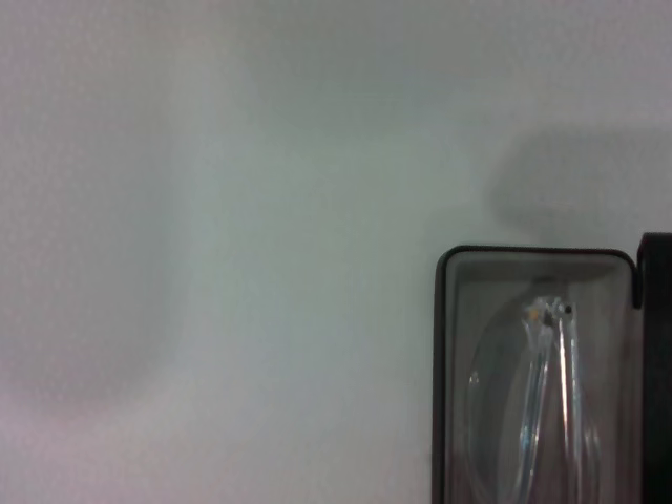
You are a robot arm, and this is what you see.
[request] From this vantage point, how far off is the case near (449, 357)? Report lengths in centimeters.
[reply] approximately 23.8 cm
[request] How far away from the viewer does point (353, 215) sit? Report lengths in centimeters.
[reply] approximately 24.4 cm
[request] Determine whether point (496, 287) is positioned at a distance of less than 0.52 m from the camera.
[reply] yes
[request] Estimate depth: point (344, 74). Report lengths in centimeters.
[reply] approximately 24.7 cm
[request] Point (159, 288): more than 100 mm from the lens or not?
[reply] yes
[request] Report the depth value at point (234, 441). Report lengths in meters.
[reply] approximately 0.234 m
